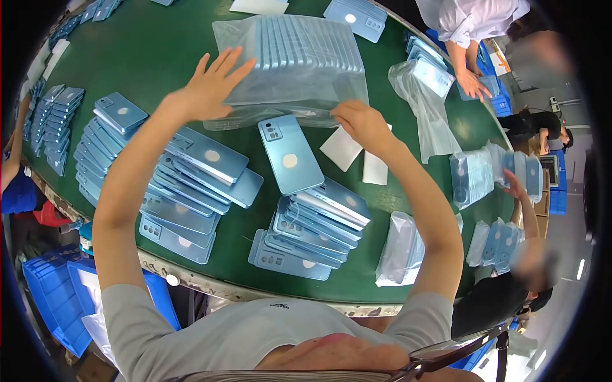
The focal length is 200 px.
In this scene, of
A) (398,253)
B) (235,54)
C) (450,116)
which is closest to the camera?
(235,54)

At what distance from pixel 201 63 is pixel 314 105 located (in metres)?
0.249

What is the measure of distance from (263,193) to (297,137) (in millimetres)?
125

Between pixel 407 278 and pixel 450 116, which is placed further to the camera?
pixel 450 116

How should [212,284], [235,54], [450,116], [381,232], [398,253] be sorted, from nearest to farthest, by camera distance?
[235,54], [212,284], [398,253], [381,232], [450,116]

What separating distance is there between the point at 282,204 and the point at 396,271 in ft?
1.038

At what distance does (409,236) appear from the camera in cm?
38.7

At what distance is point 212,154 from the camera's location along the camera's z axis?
316 millimetres

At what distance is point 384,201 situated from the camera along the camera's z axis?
0.449 meters

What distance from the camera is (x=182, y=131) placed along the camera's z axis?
0.312 m

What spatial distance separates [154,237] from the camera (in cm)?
30.8

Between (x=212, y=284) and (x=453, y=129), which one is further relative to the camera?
(x=453, y=129)

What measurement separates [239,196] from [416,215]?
0.309 metres

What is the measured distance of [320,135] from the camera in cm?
39.4

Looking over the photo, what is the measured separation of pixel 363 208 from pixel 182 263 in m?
0.400

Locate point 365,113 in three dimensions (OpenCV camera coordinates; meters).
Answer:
(0.112, -0.140, 0.306)

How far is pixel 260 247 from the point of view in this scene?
1.193 feet

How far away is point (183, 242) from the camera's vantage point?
32.2 centimetres

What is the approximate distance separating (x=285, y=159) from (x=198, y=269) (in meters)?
0.291

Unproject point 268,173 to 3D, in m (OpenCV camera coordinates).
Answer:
(-0.062, -0.040, 0.372)

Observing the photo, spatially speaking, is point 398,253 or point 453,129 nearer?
point 398,253

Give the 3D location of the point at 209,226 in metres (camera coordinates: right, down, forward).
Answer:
(-0.162, 0.057, 0.319)

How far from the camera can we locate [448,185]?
1.723ft
